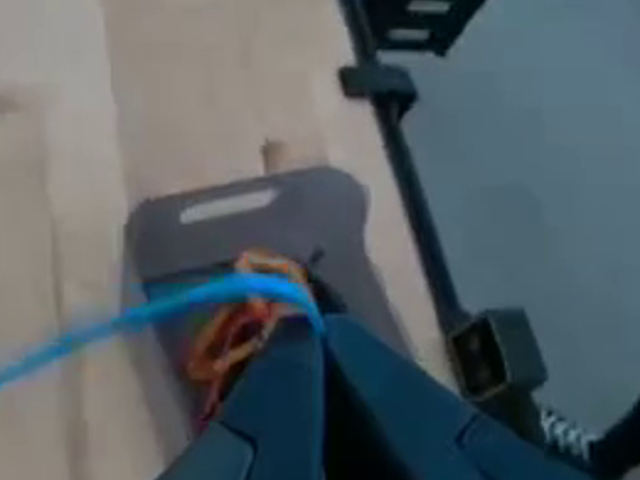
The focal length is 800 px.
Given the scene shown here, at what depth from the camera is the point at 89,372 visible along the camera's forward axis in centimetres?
41.9

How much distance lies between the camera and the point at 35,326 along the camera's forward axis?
420 millimetres

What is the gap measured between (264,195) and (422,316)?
5.68 inches

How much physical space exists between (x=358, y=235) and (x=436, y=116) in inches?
53.15

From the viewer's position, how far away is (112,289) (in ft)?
1.460

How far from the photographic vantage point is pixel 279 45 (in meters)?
0.576

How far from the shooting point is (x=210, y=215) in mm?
416

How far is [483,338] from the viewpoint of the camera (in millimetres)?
470

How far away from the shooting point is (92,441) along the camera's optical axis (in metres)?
0.403

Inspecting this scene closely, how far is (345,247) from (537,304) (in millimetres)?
1226

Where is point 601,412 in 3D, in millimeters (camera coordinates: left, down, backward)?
(-510, 314, -1535)

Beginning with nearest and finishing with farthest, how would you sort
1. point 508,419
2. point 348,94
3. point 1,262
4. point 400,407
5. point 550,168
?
point 400,407 → point 1,262 → point 508,419 → point 348,94 → point 550,168

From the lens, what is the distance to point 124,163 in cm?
48.6

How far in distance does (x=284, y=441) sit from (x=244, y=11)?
0.548m

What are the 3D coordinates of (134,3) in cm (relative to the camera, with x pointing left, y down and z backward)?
(13.2, -16.8, -54.9)

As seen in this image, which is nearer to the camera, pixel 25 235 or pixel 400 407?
pixel 400 407

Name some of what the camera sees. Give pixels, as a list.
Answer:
- blue rubber band (20, 375)

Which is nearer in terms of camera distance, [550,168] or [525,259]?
[525,259]
